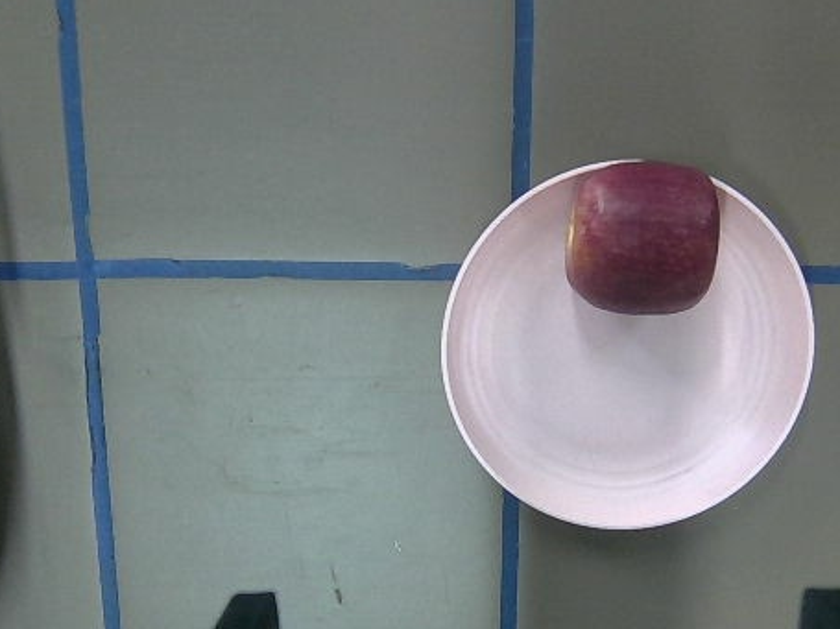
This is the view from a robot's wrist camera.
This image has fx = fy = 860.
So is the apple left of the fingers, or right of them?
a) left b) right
b
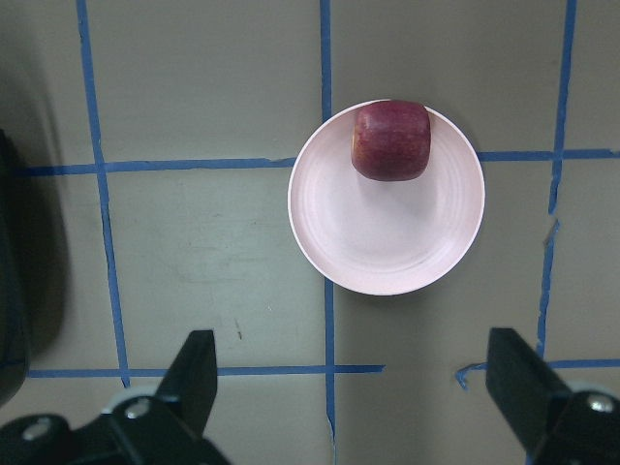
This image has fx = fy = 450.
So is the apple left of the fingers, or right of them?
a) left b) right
b
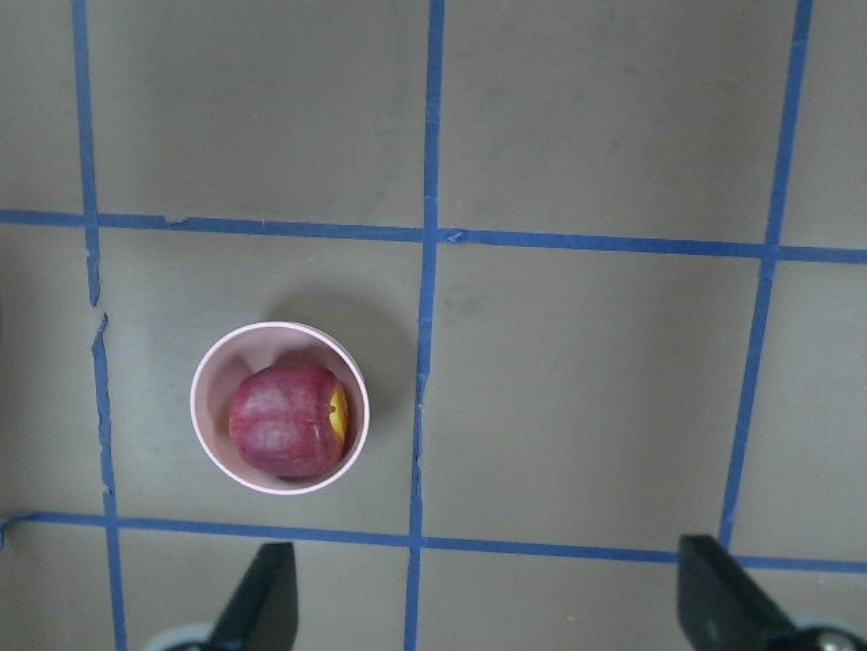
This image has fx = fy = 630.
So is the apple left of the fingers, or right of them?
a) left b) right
a
